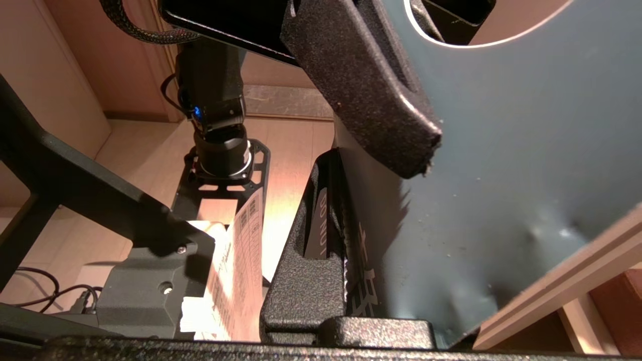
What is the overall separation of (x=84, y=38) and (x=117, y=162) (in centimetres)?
48.3

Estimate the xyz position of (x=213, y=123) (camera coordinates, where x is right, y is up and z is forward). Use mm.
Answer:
(-156, 87, 473)

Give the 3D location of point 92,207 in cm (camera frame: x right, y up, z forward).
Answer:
(-14.0, -1.5, 19.7)

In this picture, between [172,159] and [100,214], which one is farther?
[172,159]

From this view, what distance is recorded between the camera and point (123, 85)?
136.8 cm

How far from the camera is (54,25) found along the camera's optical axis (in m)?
1.171

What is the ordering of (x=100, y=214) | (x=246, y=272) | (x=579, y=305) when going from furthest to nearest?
(x=579, y=305)
(x=246, y=272)
(x=100, y=214)

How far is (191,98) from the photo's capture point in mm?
423

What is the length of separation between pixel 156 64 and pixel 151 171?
0.438 m

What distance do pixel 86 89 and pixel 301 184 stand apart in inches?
38.22

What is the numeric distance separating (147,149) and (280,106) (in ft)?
1.998

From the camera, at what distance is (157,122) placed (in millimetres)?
1486

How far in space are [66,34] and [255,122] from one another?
76.1 cm

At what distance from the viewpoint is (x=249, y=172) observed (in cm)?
59.0

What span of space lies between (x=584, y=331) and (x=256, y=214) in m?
0.559

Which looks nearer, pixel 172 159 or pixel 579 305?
pixel 579 305

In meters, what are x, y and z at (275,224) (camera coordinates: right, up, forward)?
(-0.155, -0.145, 1.123)

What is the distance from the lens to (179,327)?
19.9 cm

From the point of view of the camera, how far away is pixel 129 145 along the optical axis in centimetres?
138.0

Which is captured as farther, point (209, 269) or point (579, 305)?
point (579, 305)

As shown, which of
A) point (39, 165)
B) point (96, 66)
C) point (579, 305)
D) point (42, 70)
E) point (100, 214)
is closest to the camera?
point (39, 165)

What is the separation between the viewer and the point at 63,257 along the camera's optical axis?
1117 millimetres

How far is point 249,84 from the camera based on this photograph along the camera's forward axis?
1.658m
